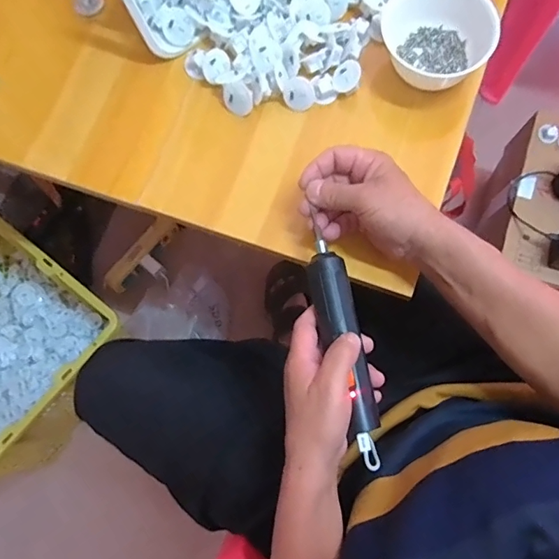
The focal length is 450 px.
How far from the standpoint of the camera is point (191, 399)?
0.547 metres

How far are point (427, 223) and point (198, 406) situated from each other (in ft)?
1.131

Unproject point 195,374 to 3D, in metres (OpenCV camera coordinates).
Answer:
(-0.103, 0.124, 0.564)

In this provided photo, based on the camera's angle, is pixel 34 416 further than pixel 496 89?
No

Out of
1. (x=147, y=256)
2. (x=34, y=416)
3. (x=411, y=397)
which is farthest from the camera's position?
(x=147, y=256)

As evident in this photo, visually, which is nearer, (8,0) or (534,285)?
(534,285)

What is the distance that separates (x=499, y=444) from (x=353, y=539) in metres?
0.146

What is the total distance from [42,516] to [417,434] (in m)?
0.849

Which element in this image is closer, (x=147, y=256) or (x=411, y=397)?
(x=411, y=397)

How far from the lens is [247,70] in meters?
0.528

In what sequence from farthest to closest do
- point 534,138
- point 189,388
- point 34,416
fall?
point 534,138 > point 34,416 > point 189,388

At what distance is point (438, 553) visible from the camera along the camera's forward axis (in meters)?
0.269

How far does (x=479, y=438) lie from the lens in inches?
14.19

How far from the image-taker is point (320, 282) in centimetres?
40.7

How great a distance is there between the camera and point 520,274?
1.224 feet

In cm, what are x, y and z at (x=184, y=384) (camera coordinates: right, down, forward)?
(-11.4, 13.3, 54.9)

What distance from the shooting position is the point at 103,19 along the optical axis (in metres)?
0.585

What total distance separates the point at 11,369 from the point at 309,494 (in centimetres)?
74.9

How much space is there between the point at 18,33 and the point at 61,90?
0.082 metres

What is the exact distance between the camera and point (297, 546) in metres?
0.326

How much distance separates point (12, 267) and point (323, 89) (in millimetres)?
828

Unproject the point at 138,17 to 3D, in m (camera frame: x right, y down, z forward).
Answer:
(-0.134, -0.249, 0.501)

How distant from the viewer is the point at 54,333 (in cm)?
89.2
